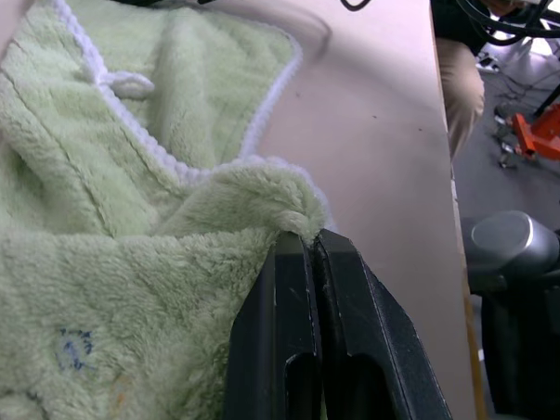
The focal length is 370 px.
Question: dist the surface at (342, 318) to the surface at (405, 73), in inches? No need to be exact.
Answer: 13 in.

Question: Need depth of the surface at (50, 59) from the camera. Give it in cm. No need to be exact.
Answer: 21 cm.

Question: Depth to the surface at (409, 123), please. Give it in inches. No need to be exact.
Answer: 11 in.

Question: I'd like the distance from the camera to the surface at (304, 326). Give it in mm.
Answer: 63 mm.

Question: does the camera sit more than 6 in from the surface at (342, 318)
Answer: No.

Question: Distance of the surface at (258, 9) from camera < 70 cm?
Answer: Yes.

